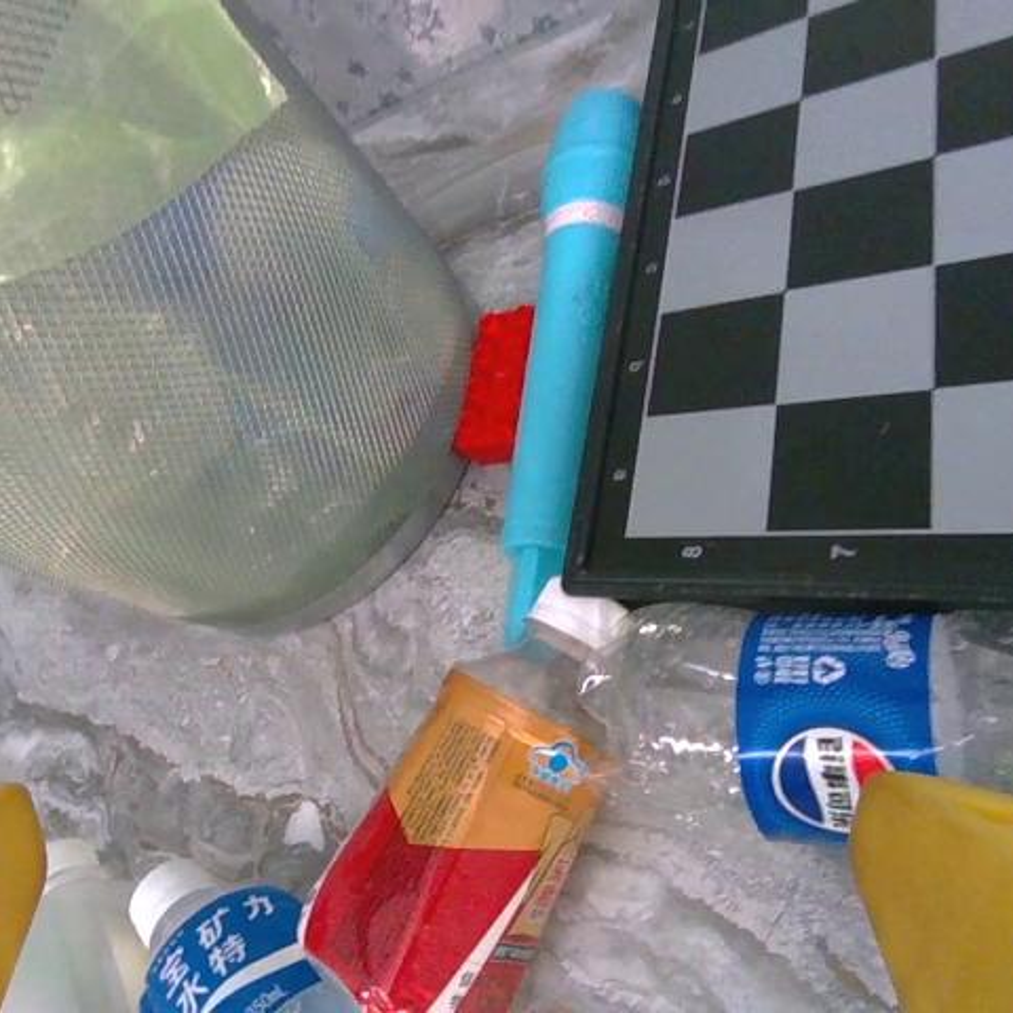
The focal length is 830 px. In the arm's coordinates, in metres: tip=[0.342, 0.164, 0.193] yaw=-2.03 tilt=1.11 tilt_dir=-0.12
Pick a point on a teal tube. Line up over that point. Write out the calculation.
Teal tube: pixel (575, 317)
Where the gripper would land: (823, 929)
Offset right in the image ≈ -0.027 m
Offset up in the image ≈ 0.203 m
Image right, in the arm's axes = (cos(yaw), sin(yaw)) = (cos(-2.03), sin(-2.03)) = (-0.443, -0.896)
Image up, in the arm's axes = (-sin(yaw), cos(yaw)) = (0.896, -0.443)
Move = offset right × image right + offset up × image up = -0.027 × (-0.443, -0.896) + 0.203 × (0.896, -0.443) = (0.194, -0.066) m
Target = tip + move = (0.342, 0.164) + (0.194, -0.066) = (0.536, 0.098) m
Length of the move = √(0.194² + (-0.066)²) = 0.205 m
Already lined up (within 0.02 m)? 0.205 ≥ 0.02, so no
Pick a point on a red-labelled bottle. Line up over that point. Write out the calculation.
Red-labelled bottle: pixel (459, 845)
Where the gripper would land: (823, 929)
Offset right in the image ≈ -0.075 m
Offset up in the image ≈ 0.022 m
Image right, in the arm's axes = (cos(yaw), sin(yaw)) = (cos(-2.03), sin(-2.03)) = (-0.443, -0.896)
Image up, in the arm's axes = (-sin(yaw), cos(yaw)) = (0.896, -0.443)
Move = offset right × image right + offset up × image up = -0.075 × (-0.443, -0.896) + 0.022 × (0.896, -0.443) = (0.053, 0.057) m
Target = tip + move = (0.342, 0.164) + (0.053, 0.057) = (0.395, 0.221) m
Length of the move = √(0.053² + 0.057²) = 0.078 m
Already lined up (within 0.02 m)? 0.078 ≥ 0.02, so no
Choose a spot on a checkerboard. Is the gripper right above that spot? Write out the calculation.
Checkerboard: pixel (881, 275)
Where the gripper would land: (823, 929)
Offset right in the image ≈ 0.069 m
Offset up in the image ≈ 0.160 m
Image right, in the arm's axes = (cos(yaw), sin(yaw)) = (cos(-2.03), sin(-2.03)) = (-0.443, -0.896)
Image up, in the arm's axes = (-sin(yaw), cos(yaw)) = (0.896, -0.443)
Move = offset right × image right + offset up × image up = 0.069 × (-0.443, -0.896) + 0.160 × (0.896, -0.443) = (0.113, -0.133) m
Target = tip + move = (0.342, 0.164) + (0.113, -0.133) = (0.455, 0.031) m
Length of the move = √(0.113² + (-0.133)²) = 0.175 m
Lined up (within 0.02 m)? 0.175 ≥ 0.02, so no
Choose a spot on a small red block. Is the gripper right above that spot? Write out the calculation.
Small red block: pixel (497, 380)
Where the gripper would land: (823, 929)
Offset right in the image ≈ -0.069 m
Offset up in the image ≈ 0.202 m
Image right, in the arm's axes = (cos(yaw), sin(yaw)) = (cos(-2.03), sin(-2.03)) = (-0.443, -0.896)
Image up, in the arm's axes = (-sin(yaw), cos(yaw)) = (0.896, -0.443)
Move = offset right × image right + offset up × image up = -0.069 × (-0.443, -0.896) + 0.202 × (0.896, -0.443) = (0.212, -0.028) m
Target = tip + move = (0.342, 0.164) + (0.212, -0.028) = (0.554, 0.136) m
Length of the move = √(0.212² + (-0.028)²) = 0.214 m
Lined up (within 0.02 m)? 0.214 ≥ 0.02, so no
